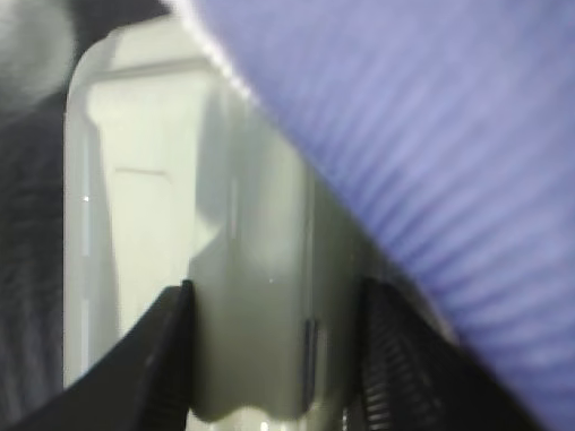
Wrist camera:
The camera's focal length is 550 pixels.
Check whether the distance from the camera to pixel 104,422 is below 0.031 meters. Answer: no
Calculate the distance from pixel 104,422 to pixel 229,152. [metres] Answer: Measured in 3D, the distance from pixel 104,422 to pixel 229,152 is 0.051 meters.
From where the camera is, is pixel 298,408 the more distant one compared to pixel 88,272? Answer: no
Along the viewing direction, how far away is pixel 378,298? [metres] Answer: In camera coordinates, pixel 378,298 has a depth of 0.106 meters.
